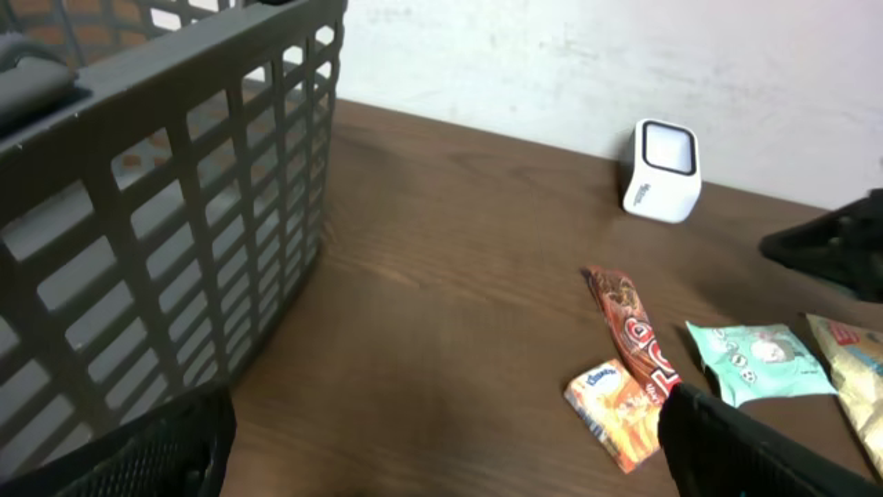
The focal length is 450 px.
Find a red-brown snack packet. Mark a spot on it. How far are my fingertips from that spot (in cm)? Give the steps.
Where the fingertips would meet: pixel (440, 408), depth ≈ 9.5 cm
Red-brown snack packet: pixel (614, 291), depth ≈ 44.9 cm
Ahead = object depth - fingertip depth = 44.9 - 9.5 = 35.4 cm
Right of the fingertips ≈ 17.2 cm
Down from the fingertips ≈ 0.9 cm
Distance = √(ahead² + right² + down²) = √(35.4² + 17.2² + 0.9²) = 39.4 cm
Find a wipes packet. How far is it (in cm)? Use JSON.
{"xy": [765, 366], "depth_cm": 41.7}
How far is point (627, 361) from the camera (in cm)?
40.6
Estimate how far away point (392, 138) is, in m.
0.62
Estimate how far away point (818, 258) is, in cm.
32.0
